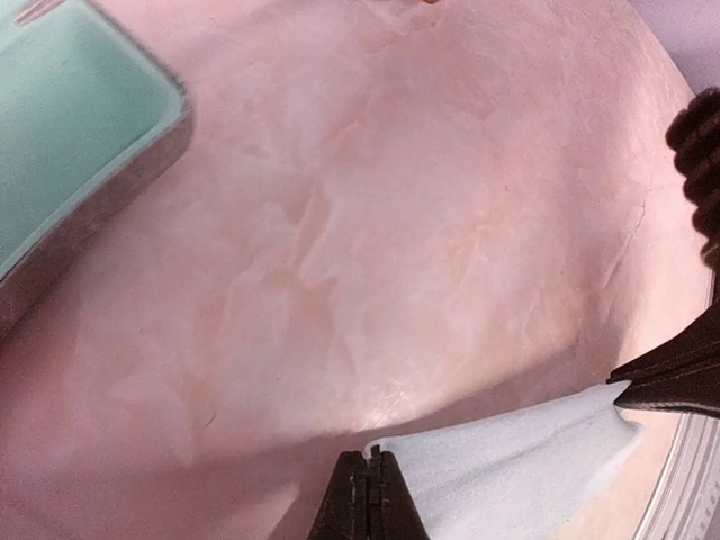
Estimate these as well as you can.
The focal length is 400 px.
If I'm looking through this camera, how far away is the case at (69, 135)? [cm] Approximately 8.0 cm.
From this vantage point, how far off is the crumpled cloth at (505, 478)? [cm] Around 10.9 cm.
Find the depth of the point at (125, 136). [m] Roughly 0.084 m.
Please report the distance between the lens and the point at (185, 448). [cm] Somewhere near 8.2 cm.
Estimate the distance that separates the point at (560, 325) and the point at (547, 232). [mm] About 35 mm apart.
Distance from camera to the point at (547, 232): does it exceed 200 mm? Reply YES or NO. NO
